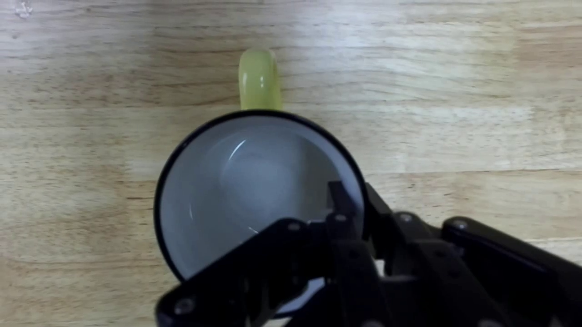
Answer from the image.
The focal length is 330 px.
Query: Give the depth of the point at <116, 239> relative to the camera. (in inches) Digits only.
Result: 9.3
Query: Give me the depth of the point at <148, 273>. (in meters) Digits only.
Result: 0.240
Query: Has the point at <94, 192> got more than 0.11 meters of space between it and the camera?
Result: Yes.
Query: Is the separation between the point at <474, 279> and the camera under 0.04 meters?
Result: No.
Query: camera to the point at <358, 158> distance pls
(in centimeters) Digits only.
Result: 23.3
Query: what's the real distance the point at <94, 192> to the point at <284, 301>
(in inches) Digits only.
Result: 7.0
